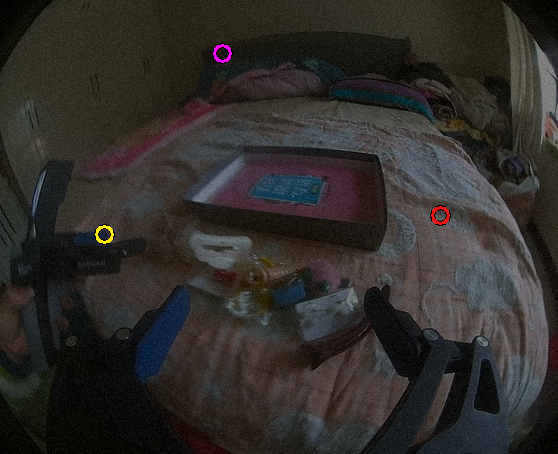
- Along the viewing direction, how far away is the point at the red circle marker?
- 282 mm
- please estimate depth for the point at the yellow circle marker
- 246 mm
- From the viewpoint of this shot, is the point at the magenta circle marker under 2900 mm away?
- Yes
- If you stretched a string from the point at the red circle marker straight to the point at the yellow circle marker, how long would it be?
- 537 mm
